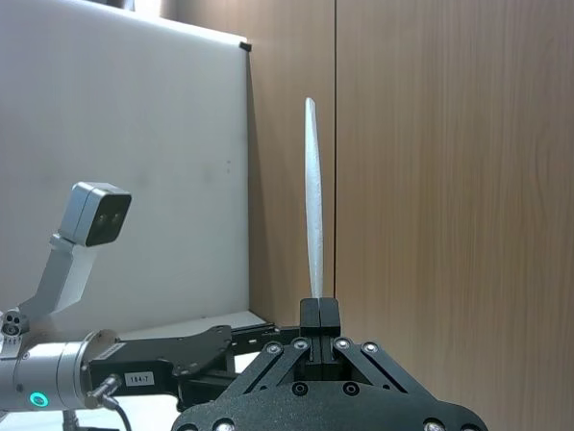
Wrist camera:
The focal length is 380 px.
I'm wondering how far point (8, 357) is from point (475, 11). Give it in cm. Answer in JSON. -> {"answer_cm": 54.6}
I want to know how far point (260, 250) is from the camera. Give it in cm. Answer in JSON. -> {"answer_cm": 92.4}
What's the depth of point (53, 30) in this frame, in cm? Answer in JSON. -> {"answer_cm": 71.7}
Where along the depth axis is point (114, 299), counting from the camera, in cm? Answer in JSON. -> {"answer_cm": 82.2}
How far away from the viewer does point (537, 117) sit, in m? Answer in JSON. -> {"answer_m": 0.366}
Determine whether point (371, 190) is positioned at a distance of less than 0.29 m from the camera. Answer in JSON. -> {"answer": false}
